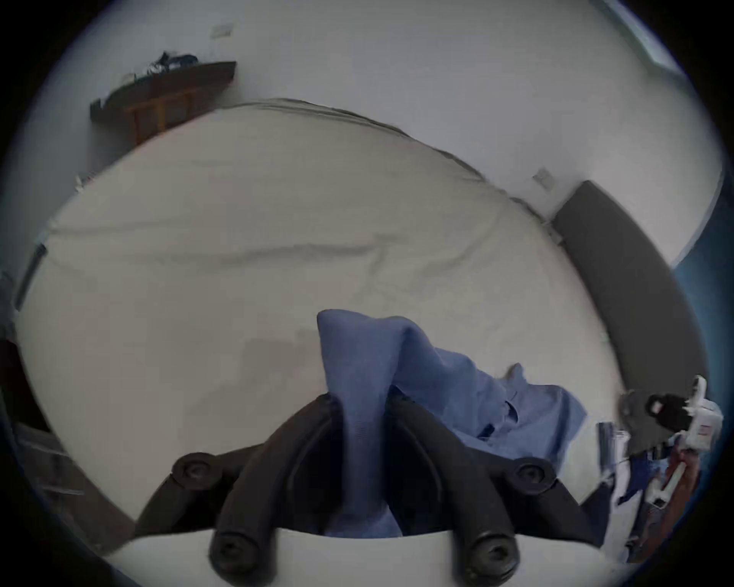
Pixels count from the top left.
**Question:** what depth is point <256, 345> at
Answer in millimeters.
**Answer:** 188 mm

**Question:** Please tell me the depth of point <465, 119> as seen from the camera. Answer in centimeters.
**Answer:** 81.7 cm

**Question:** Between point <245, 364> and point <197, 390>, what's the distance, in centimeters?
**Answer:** 5.5 cm

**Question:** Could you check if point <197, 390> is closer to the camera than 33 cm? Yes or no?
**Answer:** yes

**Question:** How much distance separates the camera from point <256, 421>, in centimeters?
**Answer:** 15.1 cm

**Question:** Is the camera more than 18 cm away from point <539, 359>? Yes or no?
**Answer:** yes

